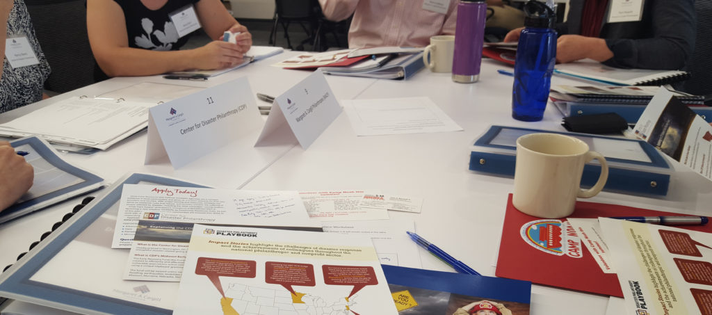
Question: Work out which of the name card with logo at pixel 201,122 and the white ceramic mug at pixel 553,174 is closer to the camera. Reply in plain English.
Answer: When the name card with logo at pixel 201,122 and the white ceramic mug at pixel 553,174 are compared by distance to the camera, the closer is the white ceramic mug.

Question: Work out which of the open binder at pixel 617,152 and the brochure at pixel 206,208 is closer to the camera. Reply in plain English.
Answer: When the open binder at pixel 617,152 and the brochure at pixel 206,208 are compared by distance to the camera, the closer is the brochure.

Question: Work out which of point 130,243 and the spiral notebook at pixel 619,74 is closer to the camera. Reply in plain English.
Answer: When point 130,243 and the spiral notebook at pixel 619,74 are compared by distance to the camera, the closer is point 130,243.

